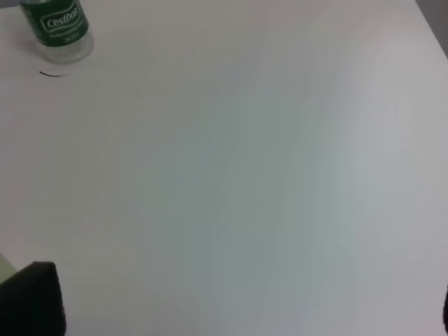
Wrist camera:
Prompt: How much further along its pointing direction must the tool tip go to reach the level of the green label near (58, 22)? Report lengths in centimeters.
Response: 38.3 cm.

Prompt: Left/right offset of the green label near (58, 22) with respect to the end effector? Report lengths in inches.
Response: 6.7 in left.

